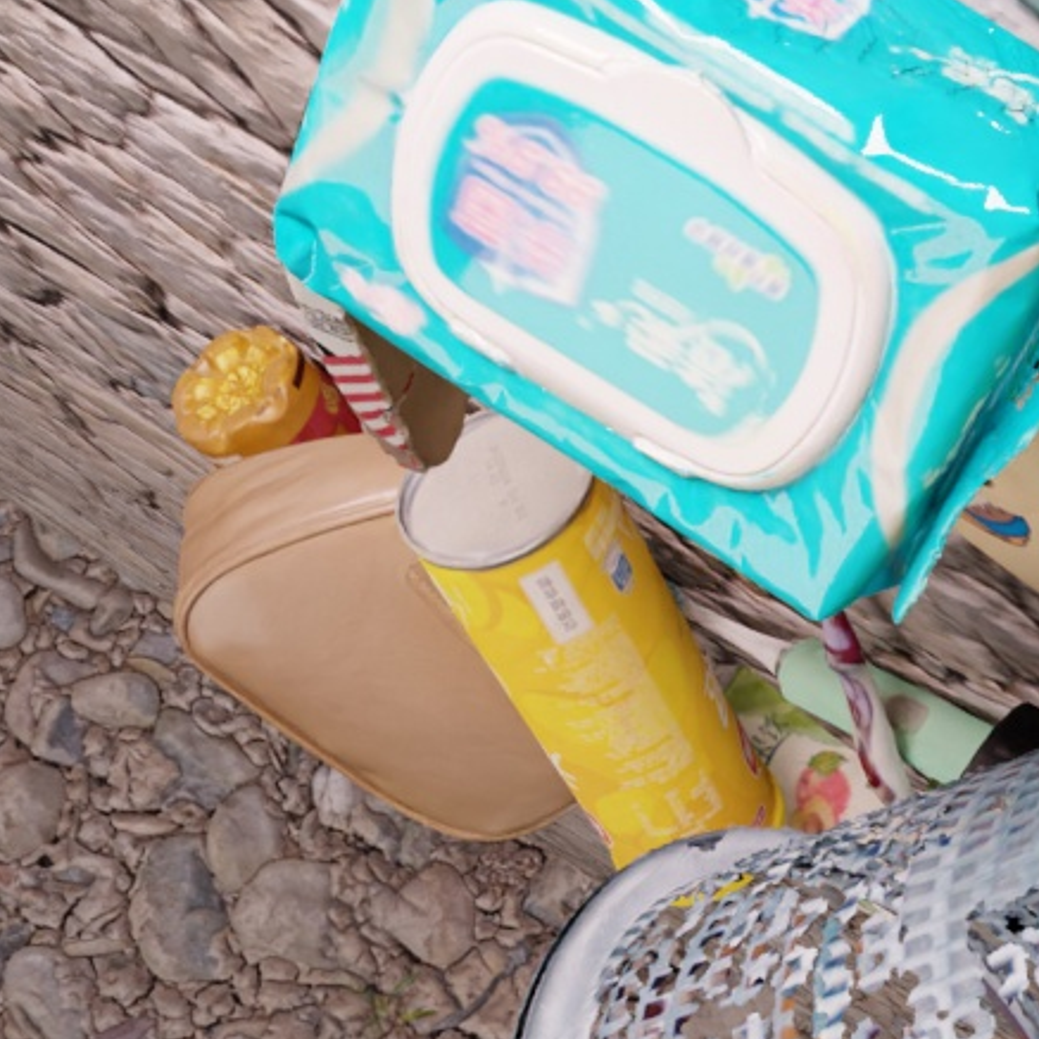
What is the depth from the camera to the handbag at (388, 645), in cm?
85.3
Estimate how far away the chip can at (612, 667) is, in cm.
77.6
